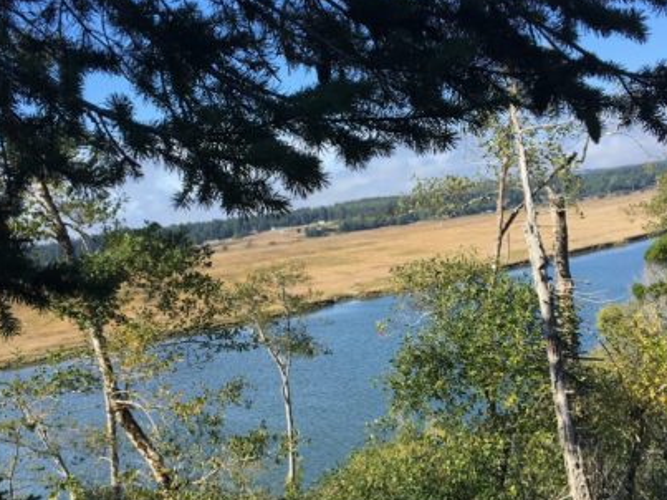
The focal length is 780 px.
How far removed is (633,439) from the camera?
12.6 metres

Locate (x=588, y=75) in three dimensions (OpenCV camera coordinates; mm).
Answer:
(854, -585, 2577)

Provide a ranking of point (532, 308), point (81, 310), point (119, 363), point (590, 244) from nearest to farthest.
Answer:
point (81, 310) → point (119, 363) → point (532, 308) → point (590, 244)

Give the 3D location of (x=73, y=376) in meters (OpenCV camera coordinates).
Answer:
(-3.28, 1.59, 9.84)

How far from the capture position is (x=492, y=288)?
12405mm

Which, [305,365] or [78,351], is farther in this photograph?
[305,365]

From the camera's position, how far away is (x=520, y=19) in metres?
2.66

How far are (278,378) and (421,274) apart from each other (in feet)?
51.4

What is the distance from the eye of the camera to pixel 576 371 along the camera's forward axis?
12628mm

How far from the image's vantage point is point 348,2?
2670mm

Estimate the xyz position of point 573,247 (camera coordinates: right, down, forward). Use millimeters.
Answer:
(18997, -212, 61256)

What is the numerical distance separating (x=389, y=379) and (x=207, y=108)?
10343 millimetres

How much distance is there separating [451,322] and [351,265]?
5388 cm

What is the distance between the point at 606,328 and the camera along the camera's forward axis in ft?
55.0

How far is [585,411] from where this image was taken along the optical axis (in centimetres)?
1312

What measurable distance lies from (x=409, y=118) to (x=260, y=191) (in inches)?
20.9

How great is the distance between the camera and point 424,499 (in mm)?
11277

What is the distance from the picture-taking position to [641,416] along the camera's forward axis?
12.4 meters

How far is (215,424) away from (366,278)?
47.5 m

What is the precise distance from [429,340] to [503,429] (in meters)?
1.80

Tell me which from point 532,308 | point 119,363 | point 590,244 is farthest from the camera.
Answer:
point 590,244

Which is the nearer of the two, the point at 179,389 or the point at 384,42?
the point at 384,42

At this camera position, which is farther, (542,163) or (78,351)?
(542,163)
